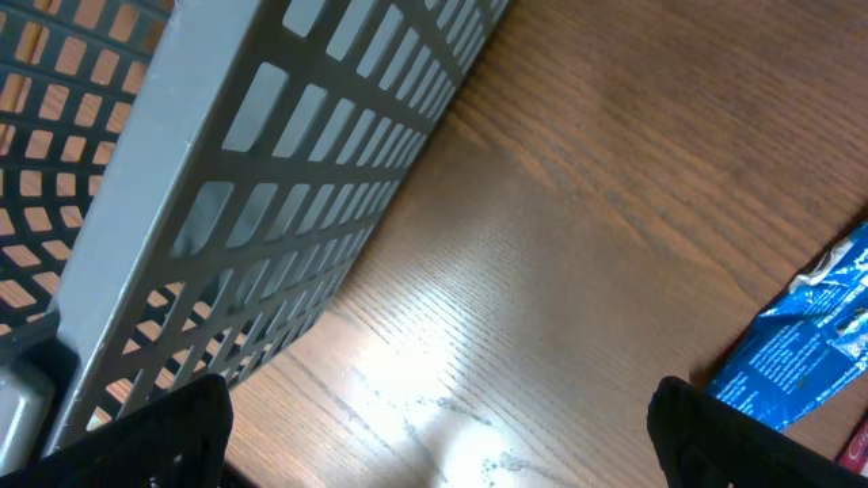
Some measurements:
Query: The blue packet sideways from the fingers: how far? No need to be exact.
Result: right: 0.23 meters
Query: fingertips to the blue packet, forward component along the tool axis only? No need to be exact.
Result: 0.14 meters
